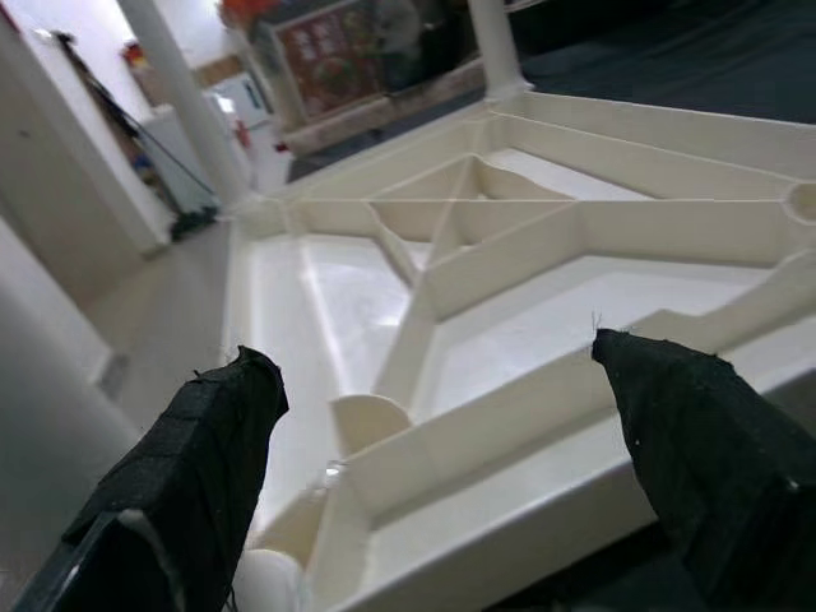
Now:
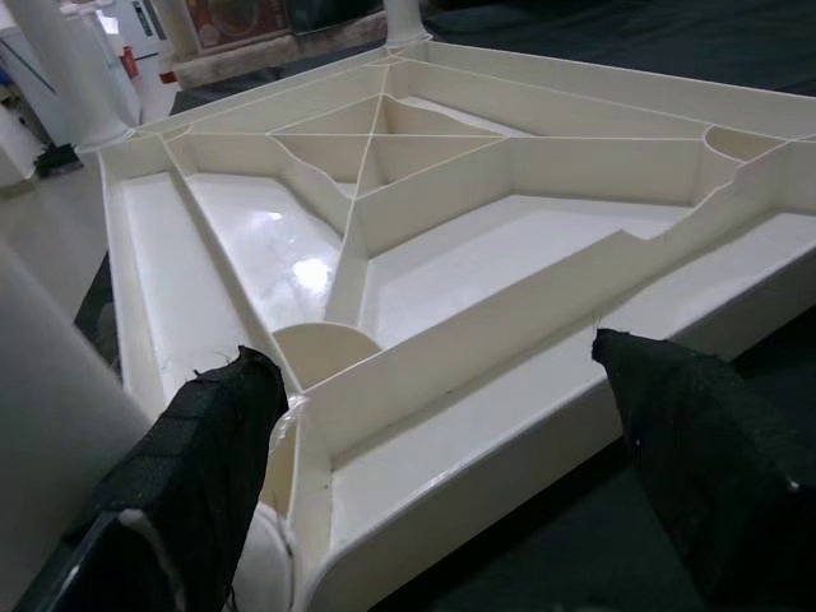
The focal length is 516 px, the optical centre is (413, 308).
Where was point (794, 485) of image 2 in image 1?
on the gripper
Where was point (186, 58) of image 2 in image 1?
[296, 128]
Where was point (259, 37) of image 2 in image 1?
[358, 102]
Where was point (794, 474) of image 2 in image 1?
on the gripper
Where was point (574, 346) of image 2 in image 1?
hidden
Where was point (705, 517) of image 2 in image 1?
on the gripper
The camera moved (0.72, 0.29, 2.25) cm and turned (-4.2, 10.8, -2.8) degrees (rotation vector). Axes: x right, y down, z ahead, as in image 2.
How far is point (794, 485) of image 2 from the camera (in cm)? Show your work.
Match in image 1: it moves with the camera, so can't triangulate
Depth by eye ~ 5.9 cm
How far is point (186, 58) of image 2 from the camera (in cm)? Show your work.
Match in image 1: (296, 128)
Lens distortion: small
Without the rotation = (296, 128) rotated by (4.2, -10.8, 2.8) degrees = (193, 63)
Parallax in x = 193 - 186 = 7 px, too small to triangulate
Depth by eye ~ 93.2 cm
